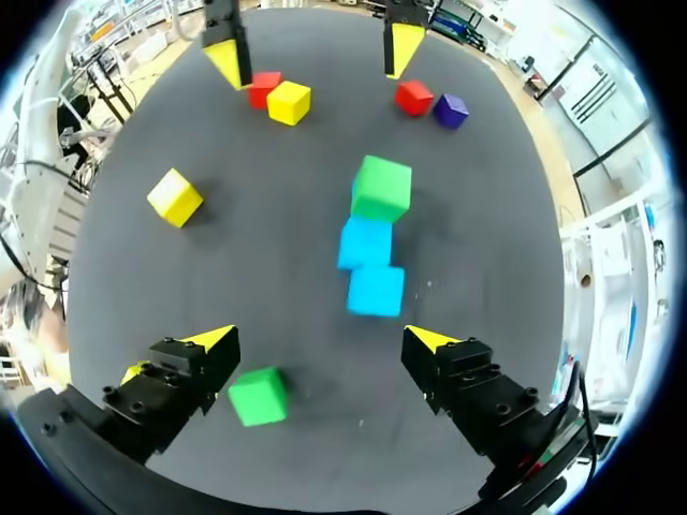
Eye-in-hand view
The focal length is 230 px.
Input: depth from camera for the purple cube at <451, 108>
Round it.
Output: About 20 centimetres.
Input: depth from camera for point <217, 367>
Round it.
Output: About 7 centimetres.
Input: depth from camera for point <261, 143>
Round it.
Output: About 19 centimetres.
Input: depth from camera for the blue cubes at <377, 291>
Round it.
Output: About 14 centimetres.
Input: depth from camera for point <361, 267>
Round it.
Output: About 15 centimetres.
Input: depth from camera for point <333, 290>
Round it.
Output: About 17 centimetres.
